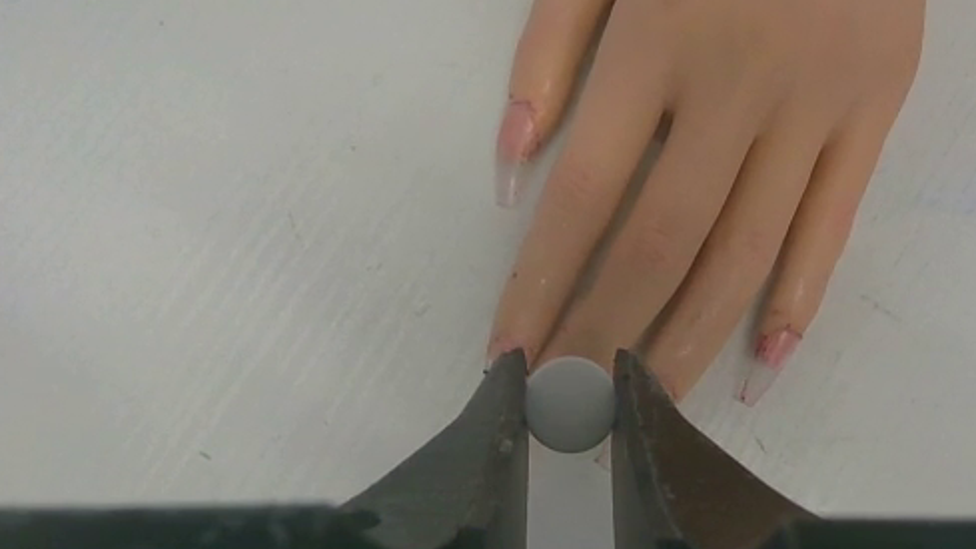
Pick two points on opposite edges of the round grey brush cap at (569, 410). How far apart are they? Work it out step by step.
True span ≈ 1.5 cm
Edge pixels: (569, 358), (569, 452)
Apparent span = 452 − 358 = 94 px
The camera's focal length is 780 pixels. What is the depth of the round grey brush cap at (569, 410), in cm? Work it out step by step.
Distance from the camera = focal length × true span ÷ apparent span = 780 × 1.5 ÷ 94 = 12.4 cm
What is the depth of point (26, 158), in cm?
19.3
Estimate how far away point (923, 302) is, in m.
0.185
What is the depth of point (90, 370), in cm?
18.4
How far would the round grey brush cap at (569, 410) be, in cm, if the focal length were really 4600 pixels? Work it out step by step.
Distance from the camera = focal length × true span ÷ apparent span = 4600 × 1.5 ÷ 94 = 73.4 cm
